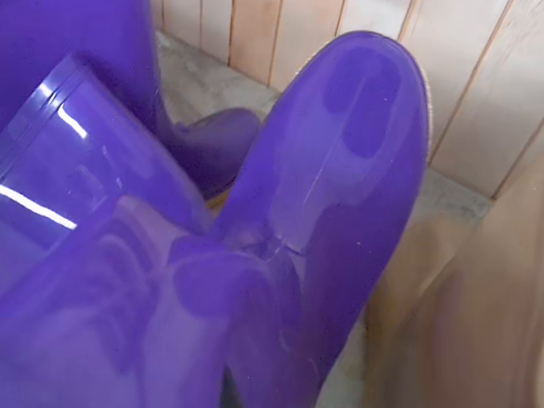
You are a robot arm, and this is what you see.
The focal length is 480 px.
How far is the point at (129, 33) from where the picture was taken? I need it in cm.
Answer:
Close to 31 centimeters.
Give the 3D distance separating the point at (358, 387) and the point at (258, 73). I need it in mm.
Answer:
I'd say 387 millimeters.
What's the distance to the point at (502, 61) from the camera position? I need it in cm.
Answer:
49 centimeters from the camera.
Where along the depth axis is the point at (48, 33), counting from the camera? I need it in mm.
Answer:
The camera is 268 millimeters from the point at (48, 33).
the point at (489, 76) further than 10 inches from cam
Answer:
yes
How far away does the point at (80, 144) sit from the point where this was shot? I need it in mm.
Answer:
I'd say 289 millimeters.
